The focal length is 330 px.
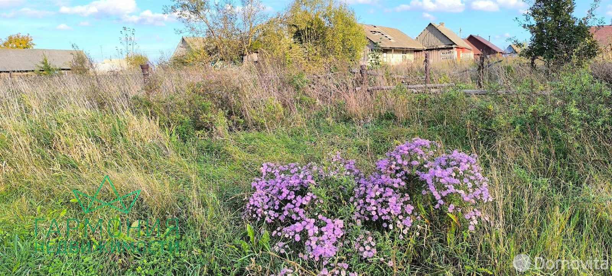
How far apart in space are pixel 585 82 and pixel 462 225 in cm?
226

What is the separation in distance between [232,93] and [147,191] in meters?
2.81

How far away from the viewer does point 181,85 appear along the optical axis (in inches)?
247

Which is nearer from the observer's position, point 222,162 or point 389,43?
point 222,162

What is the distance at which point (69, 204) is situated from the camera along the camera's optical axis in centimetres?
286

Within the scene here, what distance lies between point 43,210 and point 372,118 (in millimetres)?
4031

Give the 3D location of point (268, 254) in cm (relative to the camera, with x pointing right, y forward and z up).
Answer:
(-24, 213, -75)

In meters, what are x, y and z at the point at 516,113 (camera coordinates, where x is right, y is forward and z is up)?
(2.20, 3.47, 0.26)

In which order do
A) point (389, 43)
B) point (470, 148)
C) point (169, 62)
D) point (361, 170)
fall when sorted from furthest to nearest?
point (389, 43), point (169, 62), point (470, 148), point (361, 170)

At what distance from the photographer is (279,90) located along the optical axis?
19.8 ft

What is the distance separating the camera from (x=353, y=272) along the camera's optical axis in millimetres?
1944

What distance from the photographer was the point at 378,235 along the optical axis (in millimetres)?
2055

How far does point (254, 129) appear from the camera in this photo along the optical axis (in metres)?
4.82

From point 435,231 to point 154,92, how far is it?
525 centimetres

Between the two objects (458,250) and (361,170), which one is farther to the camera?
(361,170)

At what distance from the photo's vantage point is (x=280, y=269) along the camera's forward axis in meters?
2.00

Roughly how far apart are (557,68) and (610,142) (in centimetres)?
372

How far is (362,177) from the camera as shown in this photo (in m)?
2.48

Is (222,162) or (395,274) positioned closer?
(395,274)

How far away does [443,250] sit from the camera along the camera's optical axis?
6.76ft

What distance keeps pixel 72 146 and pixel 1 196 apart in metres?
0.78

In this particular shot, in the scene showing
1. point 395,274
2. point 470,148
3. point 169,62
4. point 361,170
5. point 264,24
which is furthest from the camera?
point 264,24

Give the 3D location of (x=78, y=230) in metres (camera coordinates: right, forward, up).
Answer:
(-1.66, 2.42, -0.67)
